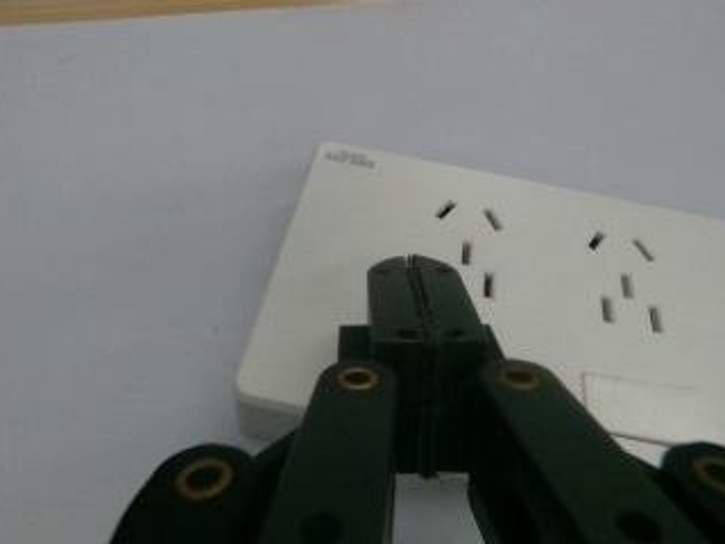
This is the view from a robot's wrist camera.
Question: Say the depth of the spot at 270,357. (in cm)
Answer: 11.1 centimeters.

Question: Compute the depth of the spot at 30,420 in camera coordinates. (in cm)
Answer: 12.0 centimeters.

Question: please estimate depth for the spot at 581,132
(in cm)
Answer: 21.2 centimeters.

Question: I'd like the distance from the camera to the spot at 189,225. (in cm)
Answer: 16.0 centimeters.

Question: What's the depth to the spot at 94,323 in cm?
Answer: 13.7 centimeters.

